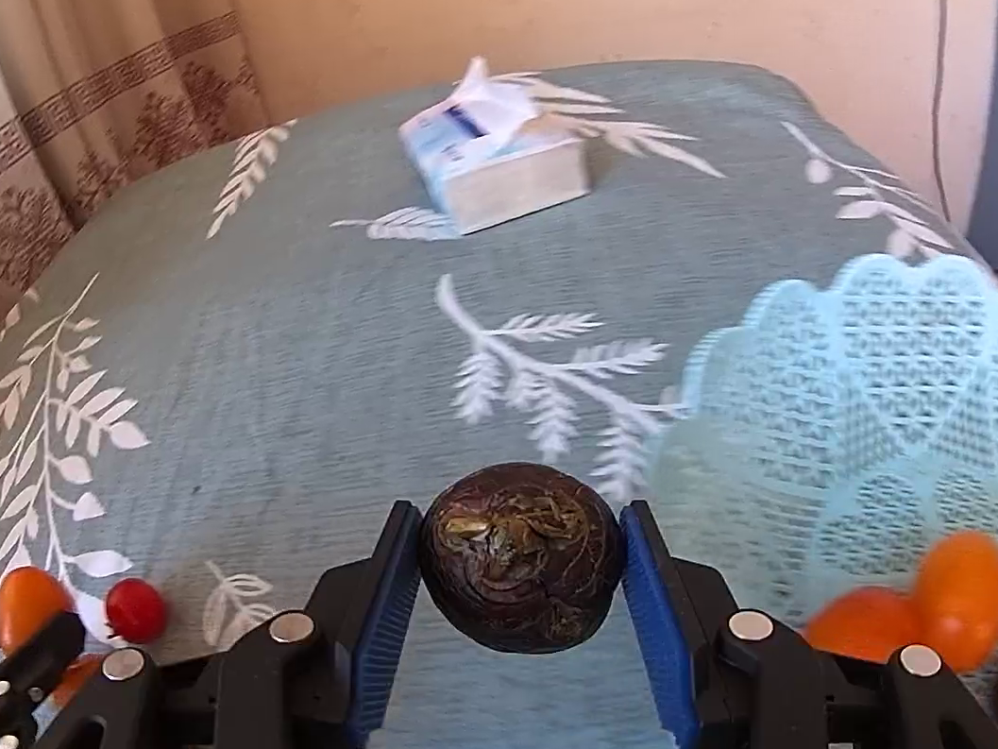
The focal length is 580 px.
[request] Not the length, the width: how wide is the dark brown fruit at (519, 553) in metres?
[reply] around 0.039m
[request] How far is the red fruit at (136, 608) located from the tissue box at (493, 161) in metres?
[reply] around 0.299m
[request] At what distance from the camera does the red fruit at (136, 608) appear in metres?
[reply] around 0.184m
